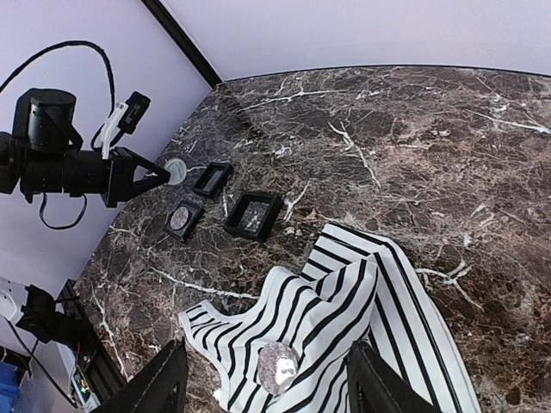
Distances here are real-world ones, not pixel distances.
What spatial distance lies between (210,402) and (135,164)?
31.5cm

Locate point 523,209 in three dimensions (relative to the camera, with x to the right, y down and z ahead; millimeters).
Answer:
(283, 3, 241)

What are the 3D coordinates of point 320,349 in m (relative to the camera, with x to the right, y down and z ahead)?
(0.039, 0.104, 0.195)

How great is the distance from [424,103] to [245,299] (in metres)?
0.39

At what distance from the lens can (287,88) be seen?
1.986 ft

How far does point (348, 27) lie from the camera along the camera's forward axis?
0.49 meters

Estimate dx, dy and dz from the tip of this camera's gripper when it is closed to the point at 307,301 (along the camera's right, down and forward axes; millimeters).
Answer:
(30, 20, 122)

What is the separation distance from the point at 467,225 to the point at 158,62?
0.82 metres

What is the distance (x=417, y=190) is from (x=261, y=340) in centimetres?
24.8

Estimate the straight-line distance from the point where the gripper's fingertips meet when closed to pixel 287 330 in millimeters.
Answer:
148

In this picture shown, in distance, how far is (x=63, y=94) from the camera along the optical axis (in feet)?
0.89

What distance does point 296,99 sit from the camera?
1.849 ft

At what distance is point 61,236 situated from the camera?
0.62m

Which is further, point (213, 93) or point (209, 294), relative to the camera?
point (213, 93)

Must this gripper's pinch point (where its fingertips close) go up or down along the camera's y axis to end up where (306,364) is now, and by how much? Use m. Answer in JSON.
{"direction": "down", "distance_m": 0.062}

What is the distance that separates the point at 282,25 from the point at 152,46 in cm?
38.4

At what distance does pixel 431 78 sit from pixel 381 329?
1.330 ft

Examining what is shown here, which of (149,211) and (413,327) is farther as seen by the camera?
(149,211)

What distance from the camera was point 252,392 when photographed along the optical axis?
26.3 cm

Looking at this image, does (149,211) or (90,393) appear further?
(149,211)

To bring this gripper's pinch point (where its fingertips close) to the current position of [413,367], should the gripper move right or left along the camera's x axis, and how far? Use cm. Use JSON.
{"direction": "right", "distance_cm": 13.7}

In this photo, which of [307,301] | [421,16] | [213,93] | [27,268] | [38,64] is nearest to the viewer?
[307,301]

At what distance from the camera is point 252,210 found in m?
0.45

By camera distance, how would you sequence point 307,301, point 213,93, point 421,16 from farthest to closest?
point 213,93, point 421,16, point 307,301

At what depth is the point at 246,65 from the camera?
740 mm

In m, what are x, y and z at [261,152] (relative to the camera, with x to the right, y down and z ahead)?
(-0.011, -0.097, 0.519)

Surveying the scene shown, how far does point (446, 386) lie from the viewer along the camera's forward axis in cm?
19.8
